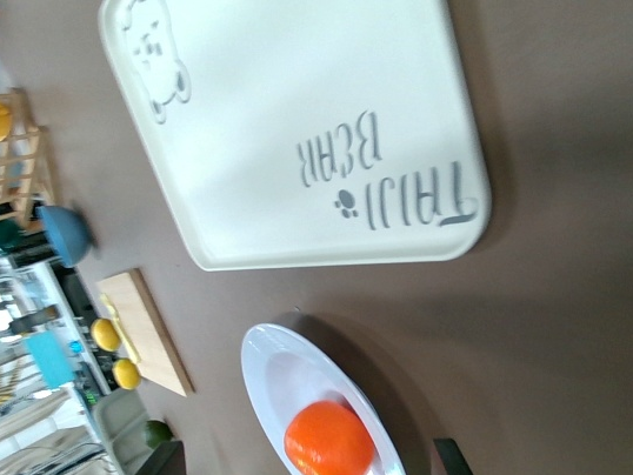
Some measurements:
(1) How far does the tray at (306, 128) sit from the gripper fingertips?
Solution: 20.8 centimeters
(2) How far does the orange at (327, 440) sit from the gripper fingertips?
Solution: 18.9 centimeters
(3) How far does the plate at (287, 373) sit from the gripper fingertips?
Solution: 26.7 centimeters
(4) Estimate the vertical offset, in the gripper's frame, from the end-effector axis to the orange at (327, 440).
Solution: down: 7.9 centimeters
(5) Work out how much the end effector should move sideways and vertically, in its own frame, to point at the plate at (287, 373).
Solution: left: 3.5 centimeters; down: 5.4 centimeters
